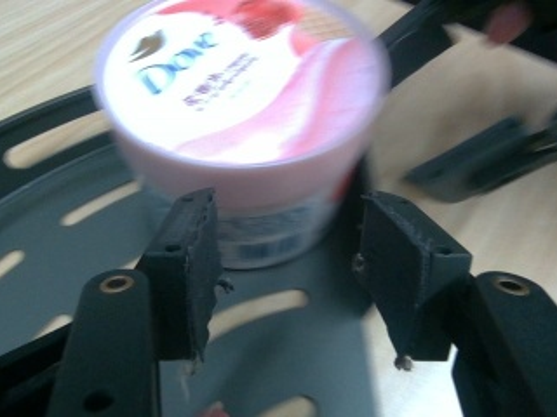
> what is distance of the surface at (x=303, y=26) to the camera
(Unit: cm)
13.7 centimetres
> Estimate the distance between the camera and the surface at (x=479, y=54). (Unit: cm)
25.4 centimetres
> Between the surface at (x=117, y=263) and the surface at (x=72, y=65), which is nearer the lens?
the surface at (x=117, y=263)
> Does the surface at (x=75, y=139) lie beyond 8 centimetres of the camera?
yes
> The surface at (x=35, y=355) is less than 8.4 centimetres from camera, true?
yes
> Estimate the distance between the camera and the surface at (x=530, y=219). (Unit: cm)
18.7 centimetres
> The surface at (x=479, y=54) to the surface at (x=35, y=355), how far, in cm?
28.8 centimetres
